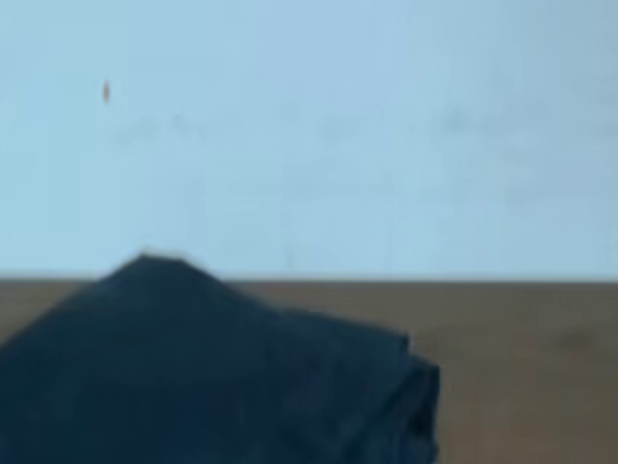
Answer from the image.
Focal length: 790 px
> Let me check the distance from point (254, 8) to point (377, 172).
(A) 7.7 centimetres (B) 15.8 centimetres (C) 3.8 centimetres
B
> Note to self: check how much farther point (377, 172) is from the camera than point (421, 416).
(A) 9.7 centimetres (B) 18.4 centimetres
B
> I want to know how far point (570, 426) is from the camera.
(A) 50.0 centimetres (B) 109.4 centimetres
A
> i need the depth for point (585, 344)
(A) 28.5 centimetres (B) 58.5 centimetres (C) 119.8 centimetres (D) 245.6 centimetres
B
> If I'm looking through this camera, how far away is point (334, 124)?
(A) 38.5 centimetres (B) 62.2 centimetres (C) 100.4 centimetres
B
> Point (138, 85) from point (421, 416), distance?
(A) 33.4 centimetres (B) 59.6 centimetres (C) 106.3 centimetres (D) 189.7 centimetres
A
